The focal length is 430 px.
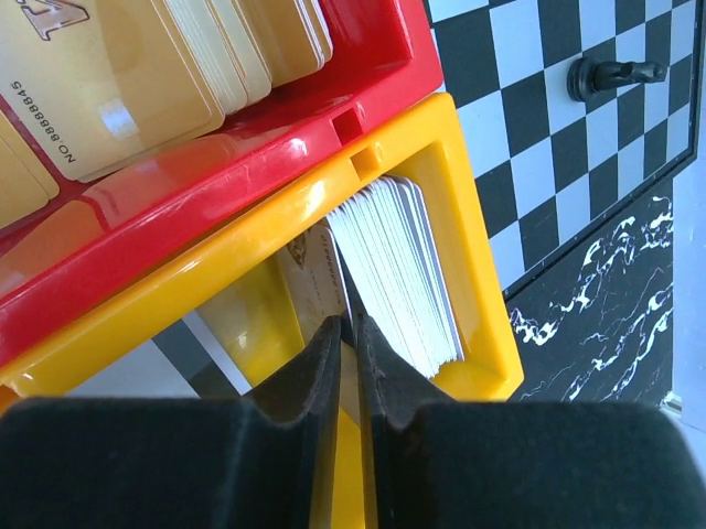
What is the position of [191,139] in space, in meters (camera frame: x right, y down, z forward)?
(-0.051, -0.040, 0.134)

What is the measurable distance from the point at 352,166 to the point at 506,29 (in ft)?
0.510

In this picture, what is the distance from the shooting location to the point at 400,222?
0.145m

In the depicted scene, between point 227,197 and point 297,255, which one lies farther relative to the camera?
point 297,255

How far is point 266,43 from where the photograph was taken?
0.423 ft

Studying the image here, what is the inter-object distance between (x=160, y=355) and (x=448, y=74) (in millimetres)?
173

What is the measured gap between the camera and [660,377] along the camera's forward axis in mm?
484

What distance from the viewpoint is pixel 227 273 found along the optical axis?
0.099 metres

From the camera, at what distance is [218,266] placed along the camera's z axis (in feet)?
0.320

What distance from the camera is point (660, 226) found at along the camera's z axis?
15.42 inches

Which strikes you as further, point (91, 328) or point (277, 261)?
point (277, 261)

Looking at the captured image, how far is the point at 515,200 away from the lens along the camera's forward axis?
0.244 meters

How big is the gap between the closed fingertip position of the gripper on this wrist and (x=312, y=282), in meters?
0.023

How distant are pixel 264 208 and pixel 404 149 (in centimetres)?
4.2

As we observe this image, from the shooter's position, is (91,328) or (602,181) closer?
(91,328)

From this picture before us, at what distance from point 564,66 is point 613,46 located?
5.1 cm

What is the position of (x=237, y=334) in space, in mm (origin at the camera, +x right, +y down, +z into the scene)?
(-51, 29, 191)

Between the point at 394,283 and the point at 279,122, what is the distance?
2.58 inches

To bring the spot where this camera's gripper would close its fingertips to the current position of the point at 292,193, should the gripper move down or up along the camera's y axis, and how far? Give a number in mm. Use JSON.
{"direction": "up", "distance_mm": 38}

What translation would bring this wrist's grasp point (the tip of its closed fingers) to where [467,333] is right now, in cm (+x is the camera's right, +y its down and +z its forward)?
(4.7, 0.6, 2.5)

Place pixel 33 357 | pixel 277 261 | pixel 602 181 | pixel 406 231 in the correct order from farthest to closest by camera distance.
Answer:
1. pixel 602 181
2. pixel 277 261
3. pixel 406 231
4. pixel 33 357

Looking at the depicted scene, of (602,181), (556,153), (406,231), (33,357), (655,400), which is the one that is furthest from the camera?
(655,400)

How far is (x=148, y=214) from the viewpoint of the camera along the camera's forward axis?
8.9 cm

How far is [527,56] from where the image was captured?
0.732ft

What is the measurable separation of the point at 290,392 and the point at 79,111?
0.107m

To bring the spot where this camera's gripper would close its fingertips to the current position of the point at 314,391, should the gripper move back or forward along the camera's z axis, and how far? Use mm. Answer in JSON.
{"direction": "back", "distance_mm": 64}

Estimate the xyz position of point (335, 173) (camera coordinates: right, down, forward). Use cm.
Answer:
(-0.4, -2.4, 10.8)
